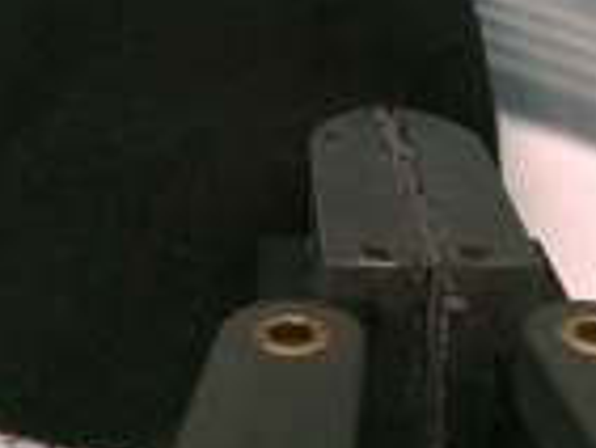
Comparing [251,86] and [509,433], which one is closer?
[509,433]

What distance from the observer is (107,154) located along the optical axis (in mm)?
139

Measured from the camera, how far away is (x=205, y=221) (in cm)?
11.5

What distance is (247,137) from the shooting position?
12.3cm

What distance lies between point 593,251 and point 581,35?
0.037 meters

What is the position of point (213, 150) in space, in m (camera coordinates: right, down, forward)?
(-0.011, -0.010, 0.123)

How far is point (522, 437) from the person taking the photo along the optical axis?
7.5cm

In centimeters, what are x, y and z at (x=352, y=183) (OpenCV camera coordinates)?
(0.5, -0.4, 8.9)

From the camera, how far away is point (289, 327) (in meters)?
0.071

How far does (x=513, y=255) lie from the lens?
76 mm

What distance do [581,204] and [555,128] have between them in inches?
0.51

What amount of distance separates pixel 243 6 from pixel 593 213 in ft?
0.200

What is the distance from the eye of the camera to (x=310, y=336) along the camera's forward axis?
0.070 metres

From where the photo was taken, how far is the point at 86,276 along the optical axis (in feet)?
0.380

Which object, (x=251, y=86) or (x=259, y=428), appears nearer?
(x=259, y=428)

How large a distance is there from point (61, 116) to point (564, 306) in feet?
0.315

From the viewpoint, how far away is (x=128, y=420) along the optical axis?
4.06 inches

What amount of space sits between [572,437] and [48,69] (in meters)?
0.114

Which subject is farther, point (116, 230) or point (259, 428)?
point (116, 230)

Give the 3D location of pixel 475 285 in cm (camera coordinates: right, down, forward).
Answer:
(1.4, 0.5, 7.6)
